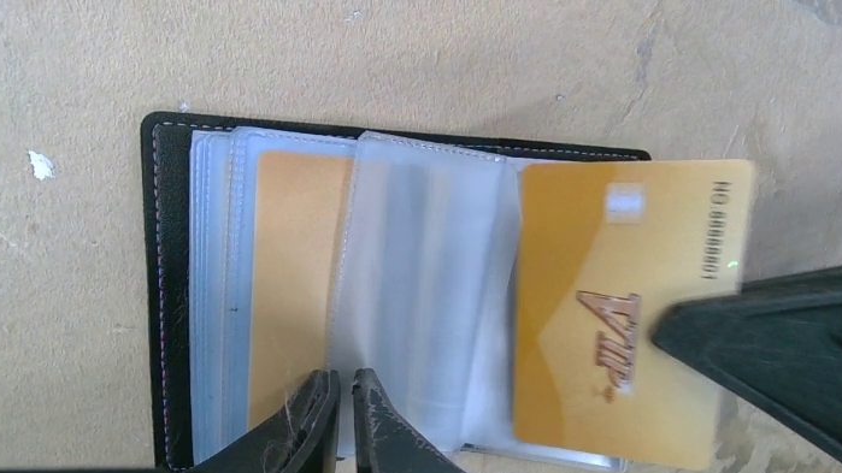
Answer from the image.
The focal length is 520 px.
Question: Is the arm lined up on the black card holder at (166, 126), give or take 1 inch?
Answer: No.

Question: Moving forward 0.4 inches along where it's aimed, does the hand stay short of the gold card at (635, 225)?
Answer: Yes.

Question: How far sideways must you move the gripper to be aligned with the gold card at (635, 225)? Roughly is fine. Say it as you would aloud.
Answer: Three inches right.

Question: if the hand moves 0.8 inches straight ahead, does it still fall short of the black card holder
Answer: Yes.

